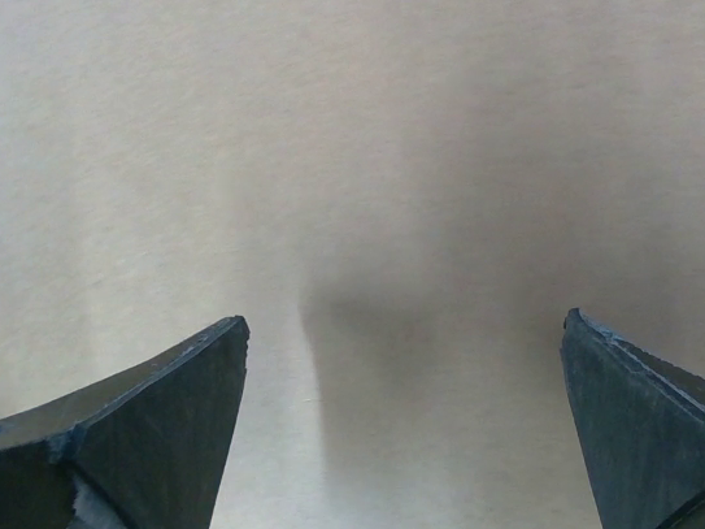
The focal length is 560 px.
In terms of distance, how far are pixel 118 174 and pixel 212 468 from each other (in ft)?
0.405

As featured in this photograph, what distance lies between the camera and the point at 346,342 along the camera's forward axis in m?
0.174

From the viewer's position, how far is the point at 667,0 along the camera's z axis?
146mm

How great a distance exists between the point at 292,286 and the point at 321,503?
6.8cm

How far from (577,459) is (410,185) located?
0.301 ft

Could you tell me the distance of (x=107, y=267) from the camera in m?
0.207

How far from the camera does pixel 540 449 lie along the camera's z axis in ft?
0.500

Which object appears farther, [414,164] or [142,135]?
[142,135]

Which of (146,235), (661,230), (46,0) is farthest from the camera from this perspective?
(46,0)

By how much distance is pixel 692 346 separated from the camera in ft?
0.460

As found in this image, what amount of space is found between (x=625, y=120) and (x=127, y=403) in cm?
13.9

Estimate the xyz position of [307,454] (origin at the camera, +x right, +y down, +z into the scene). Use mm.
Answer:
(-14, 59, 177)

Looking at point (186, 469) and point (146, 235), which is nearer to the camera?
point (186, 469)

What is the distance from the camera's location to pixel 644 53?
148mm

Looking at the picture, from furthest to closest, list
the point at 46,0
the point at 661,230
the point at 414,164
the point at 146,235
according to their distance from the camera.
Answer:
1. the point at 46,0
2. the point at 146,235
3. the point at 414,164
4. the point at 661,230

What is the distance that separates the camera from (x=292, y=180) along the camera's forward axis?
18.3 centimetres

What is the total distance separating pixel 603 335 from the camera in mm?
118

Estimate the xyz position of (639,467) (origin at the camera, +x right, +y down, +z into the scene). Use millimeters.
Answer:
(51, 36, 94)

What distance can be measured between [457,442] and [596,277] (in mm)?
62

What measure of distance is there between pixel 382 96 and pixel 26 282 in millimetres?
149

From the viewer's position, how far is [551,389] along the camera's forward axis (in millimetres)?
152

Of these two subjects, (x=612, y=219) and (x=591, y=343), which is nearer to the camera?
(x=591, y=343)

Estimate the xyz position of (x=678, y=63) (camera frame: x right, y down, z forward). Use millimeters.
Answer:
(89, -55, 145)
